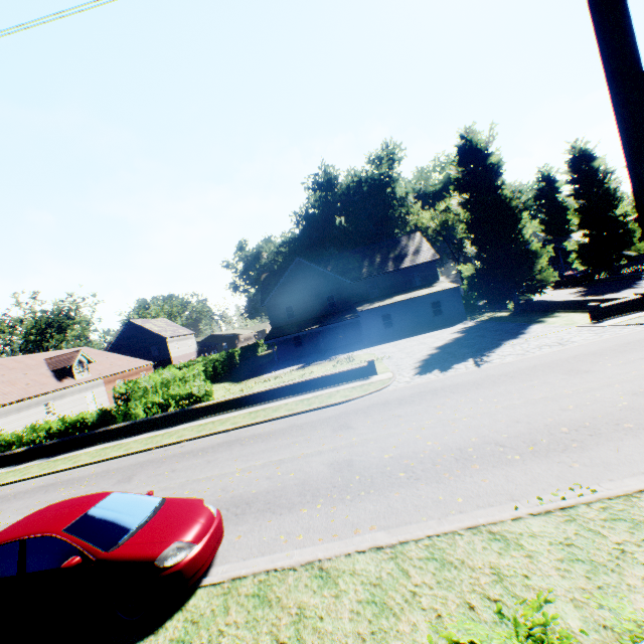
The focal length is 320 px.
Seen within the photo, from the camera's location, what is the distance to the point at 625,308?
16.7 metres

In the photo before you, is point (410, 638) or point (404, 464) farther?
point (404, 464)

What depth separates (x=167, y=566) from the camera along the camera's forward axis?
16.4 ft

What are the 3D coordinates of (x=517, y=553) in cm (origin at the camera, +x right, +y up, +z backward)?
(268, -318, -441)

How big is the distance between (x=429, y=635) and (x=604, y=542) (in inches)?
149

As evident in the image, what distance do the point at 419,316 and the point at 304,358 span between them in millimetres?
12560

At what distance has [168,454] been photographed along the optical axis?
43.6ft

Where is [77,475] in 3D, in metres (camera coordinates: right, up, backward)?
(-10.30, -6.47, -13.59)

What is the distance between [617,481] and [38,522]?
32.8ft

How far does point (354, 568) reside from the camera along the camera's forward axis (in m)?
4.89

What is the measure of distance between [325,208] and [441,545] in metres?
57.1

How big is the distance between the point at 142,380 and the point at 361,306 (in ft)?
70.2

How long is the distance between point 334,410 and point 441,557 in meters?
8.89

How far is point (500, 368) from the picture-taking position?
517 inches

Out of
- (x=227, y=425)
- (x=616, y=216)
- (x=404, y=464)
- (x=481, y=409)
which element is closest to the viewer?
(x=404, y=464)

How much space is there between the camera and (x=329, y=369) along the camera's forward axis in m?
23.5

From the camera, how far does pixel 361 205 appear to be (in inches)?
2028

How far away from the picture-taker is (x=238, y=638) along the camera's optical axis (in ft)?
13.9

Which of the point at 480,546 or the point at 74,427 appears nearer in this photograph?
the point at 480,546

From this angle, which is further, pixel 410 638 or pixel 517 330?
pixel 517 330

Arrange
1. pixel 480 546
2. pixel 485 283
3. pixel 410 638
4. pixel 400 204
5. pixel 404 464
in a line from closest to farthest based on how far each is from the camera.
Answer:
pixel 410 638
pixel 480 546
pixel 404 464
pixel 485 283
pixel 400 204

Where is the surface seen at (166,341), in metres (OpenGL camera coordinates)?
(-26.09, -3.29, -54.03)

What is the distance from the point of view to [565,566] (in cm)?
407
